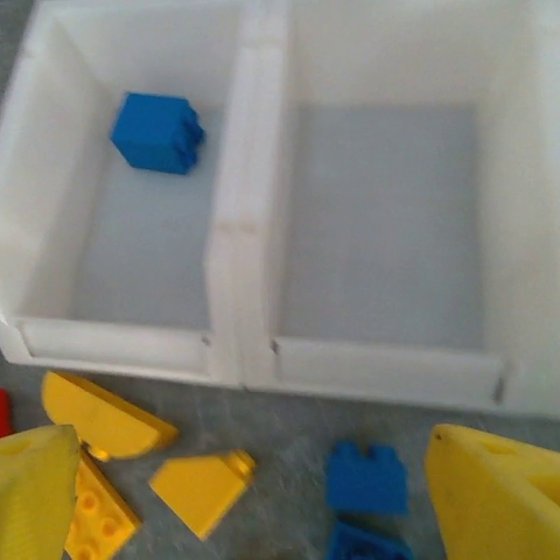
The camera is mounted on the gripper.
From the camera's view, which side of the blue brick at <366, 476>, right or left, is farther from the gripper?
A) left B) right
Answer:
B
Tapping the blue brick at <366, 476> on its left side as the camera sees it: will that move the blue brick at <366, 476> away from the yellow wedge?
A) yes B) no
Answer:
A
